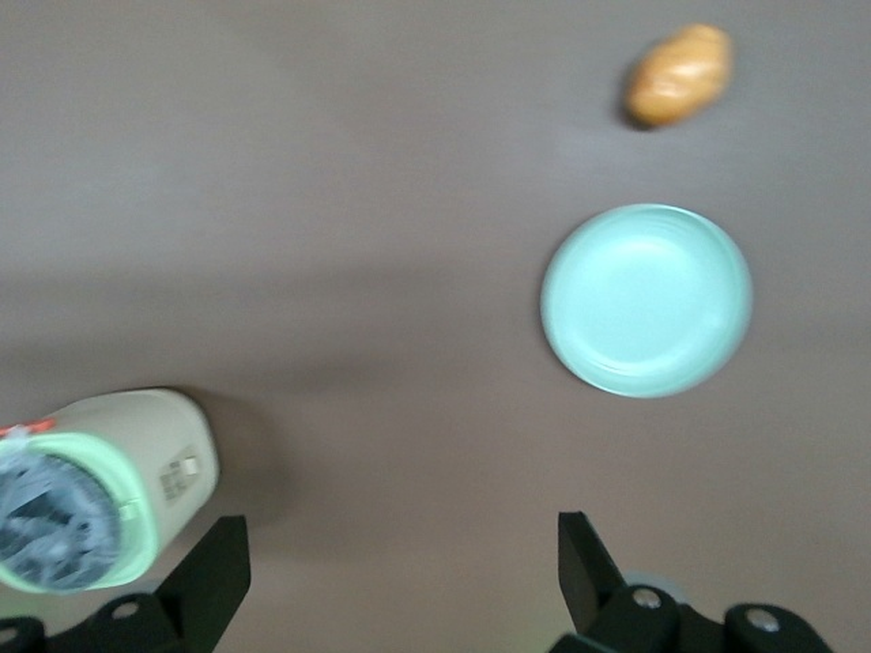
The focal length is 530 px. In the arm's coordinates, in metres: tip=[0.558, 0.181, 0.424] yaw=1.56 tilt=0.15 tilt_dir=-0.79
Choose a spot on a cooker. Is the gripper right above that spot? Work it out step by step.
Cooker: at (95, 490)
Where the gripper would land: (475, 284)
Error right in the picture ≈ -0.328 m
Error up in the picture ≈ -0.152 m
Picture right, in the arm's axes = (cos(yaw), sin(yaw)) = (cos(1.56), sin(1.56)) = (0.011, 1.000)
Picture up, in the arm's axes = (-sin(yaw), cos(yaw)) = (-1.000, 0.011)
Move = error right × picture right + error up × picture up = -0.328 × (0.011, 1.000) + (-0.152) × (-1.000, 0.011) = (0.148, -0.330) m
New position = tip + move = (0.558, 0.181) + (0.148, -0.330) = (0.706, -0.149) m
Distance to move = √(0.148² + (-0.330)²) = 0.362 m
Lined up (within 0.02 m)? 0.362 ≥ 0.02, so no
